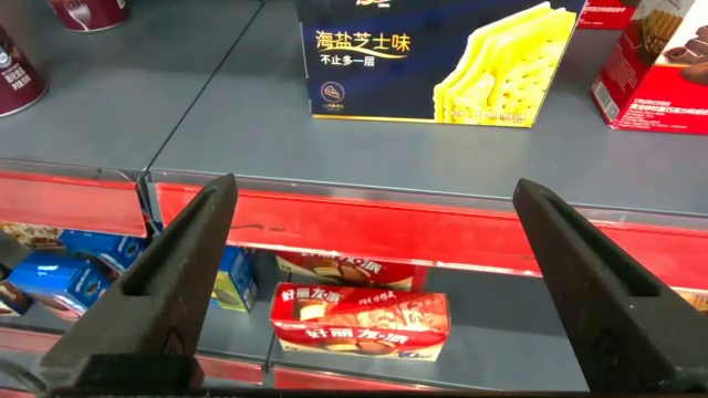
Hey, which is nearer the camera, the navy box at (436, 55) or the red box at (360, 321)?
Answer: navy box
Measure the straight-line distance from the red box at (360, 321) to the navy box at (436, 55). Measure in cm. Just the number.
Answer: 37.5
